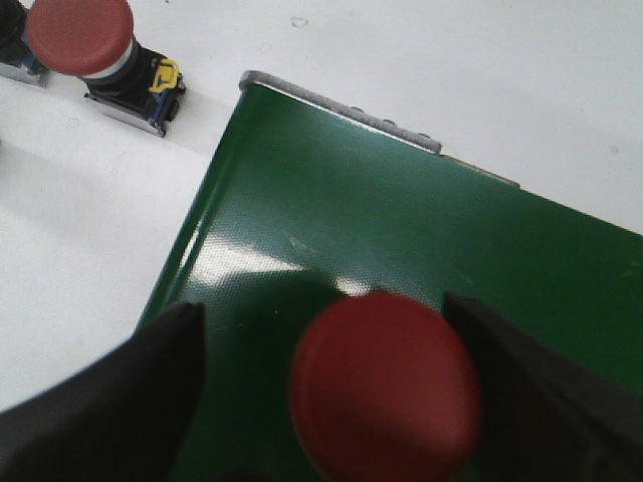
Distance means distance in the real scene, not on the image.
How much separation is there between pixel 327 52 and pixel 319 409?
21.0 centimetres

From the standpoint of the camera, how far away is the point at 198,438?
0.545 feet

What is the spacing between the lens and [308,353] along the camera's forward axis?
101 mm

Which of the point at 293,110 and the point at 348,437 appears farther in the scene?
the point at 293,110

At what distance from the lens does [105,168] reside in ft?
0.813

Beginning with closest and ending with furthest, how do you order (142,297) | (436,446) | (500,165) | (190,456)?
(436,446) < (190,456) < (142,297) < (500,165)

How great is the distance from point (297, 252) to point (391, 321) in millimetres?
78

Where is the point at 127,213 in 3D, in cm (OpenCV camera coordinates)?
(-9.7, -0.3, 24.5)

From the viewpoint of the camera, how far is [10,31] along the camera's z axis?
21.9cm

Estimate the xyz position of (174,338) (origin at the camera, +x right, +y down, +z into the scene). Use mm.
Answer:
(-30, 24, 99)

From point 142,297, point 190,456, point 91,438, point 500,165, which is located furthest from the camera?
point 500,165

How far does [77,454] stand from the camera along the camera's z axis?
6.8cm

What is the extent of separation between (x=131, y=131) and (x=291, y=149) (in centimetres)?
11.2

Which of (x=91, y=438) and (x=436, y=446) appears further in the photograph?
(x=436, y=446)

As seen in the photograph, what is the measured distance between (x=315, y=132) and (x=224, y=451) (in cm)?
11.6

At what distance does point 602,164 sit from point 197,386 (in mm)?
241

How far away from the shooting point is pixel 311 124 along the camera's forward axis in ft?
0.604

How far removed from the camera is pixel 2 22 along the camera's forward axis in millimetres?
214

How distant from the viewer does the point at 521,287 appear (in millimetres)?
180

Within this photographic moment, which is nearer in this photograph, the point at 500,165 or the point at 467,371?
the point at 467,371

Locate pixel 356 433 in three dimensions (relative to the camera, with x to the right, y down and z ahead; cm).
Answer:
(0.6, 4.1, 9.4)

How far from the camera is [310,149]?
183 millimetres

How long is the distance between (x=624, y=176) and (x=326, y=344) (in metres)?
0.231
